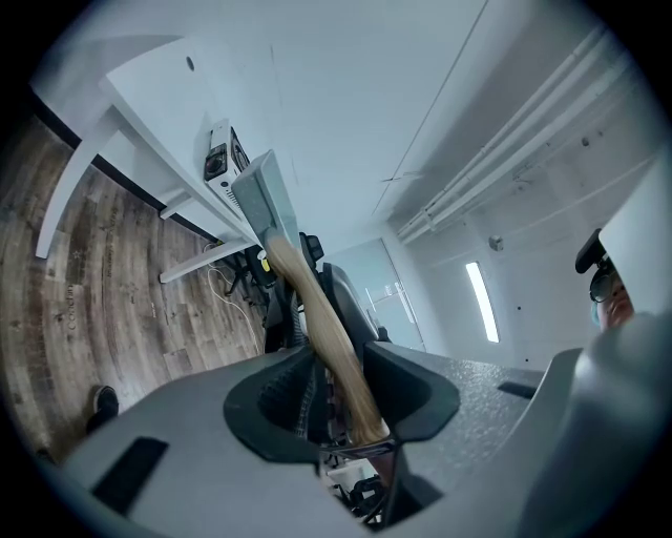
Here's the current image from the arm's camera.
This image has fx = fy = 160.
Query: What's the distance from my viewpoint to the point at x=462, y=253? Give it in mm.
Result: Along the camera's viewing axis, the point at x=462, y=253 is 2489mm out.
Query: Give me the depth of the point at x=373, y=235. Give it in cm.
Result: The estimated depth of the point at x=373, y=235 from the camera is 306.0cm.
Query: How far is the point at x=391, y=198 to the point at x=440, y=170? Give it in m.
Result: The actual distance between the point at x=391, y=198 and the point at x=440, y=170 is close to 0.811m.
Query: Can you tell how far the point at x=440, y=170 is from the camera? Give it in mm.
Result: The camera is separated from the point at x=440, y=170 by 1756mm.
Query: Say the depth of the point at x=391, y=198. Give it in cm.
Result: In camera coordinates, the point at x=391, y=198 has a depth of 217.5cm.
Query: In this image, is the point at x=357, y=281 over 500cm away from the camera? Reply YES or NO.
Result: NO
